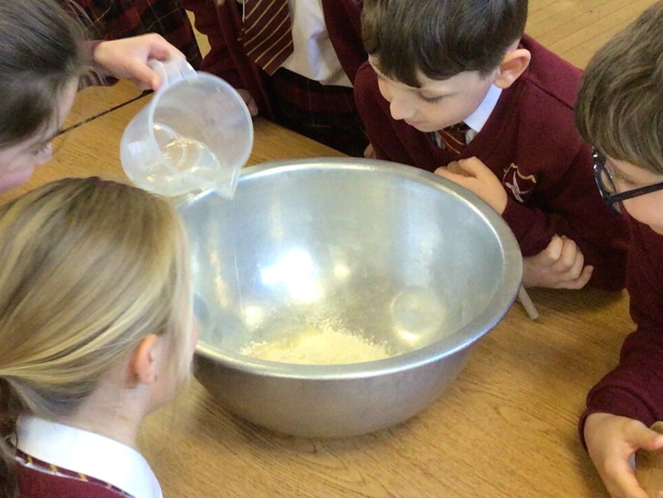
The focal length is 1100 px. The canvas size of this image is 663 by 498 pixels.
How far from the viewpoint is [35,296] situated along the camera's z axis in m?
0.77

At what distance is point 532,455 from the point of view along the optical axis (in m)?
1.06

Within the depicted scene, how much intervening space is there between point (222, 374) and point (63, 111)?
0.29 m

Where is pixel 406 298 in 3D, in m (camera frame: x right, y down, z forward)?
(0.08, 0.05, 1.22)

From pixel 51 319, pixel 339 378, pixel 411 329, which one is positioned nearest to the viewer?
pixel 51 319

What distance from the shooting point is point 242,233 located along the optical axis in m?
1.23

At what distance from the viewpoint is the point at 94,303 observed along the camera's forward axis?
78cm

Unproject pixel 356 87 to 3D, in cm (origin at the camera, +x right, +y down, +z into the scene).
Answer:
(3, -22, 148)

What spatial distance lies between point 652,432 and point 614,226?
13.5 inches

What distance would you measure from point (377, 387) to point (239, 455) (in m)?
0.18

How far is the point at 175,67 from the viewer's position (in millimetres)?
1297

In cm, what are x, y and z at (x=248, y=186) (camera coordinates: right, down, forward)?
(-9, -7, 122)

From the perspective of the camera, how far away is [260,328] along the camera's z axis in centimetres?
123

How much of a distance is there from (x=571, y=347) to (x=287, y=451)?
0.33m

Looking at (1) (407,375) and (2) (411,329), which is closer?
(1) (407,375)

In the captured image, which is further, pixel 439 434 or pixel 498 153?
pixel 498 153

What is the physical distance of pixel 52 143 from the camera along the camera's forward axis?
134 cm

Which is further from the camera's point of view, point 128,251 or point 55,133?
point 55,133

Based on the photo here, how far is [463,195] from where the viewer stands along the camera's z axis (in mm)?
1151

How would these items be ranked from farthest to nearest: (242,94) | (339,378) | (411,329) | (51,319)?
(242,94), (411,329), (339,378), (51,319)

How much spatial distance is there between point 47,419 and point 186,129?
545 millimetres

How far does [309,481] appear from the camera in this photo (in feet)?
3.37
